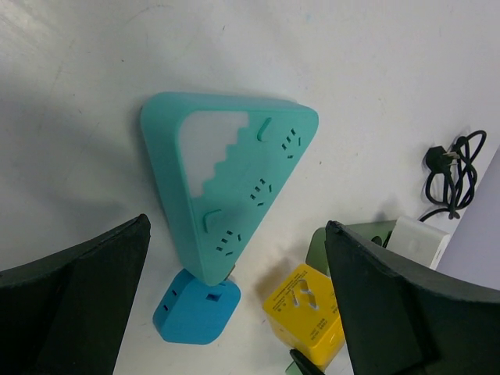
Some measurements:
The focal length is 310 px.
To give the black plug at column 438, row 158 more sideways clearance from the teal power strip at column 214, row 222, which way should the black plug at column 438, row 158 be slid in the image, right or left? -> right
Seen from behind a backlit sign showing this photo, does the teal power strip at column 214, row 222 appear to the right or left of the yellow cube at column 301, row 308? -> right
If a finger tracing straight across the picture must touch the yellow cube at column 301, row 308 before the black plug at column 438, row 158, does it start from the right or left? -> left
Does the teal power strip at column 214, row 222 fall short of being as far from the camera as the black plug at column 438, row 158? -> yes
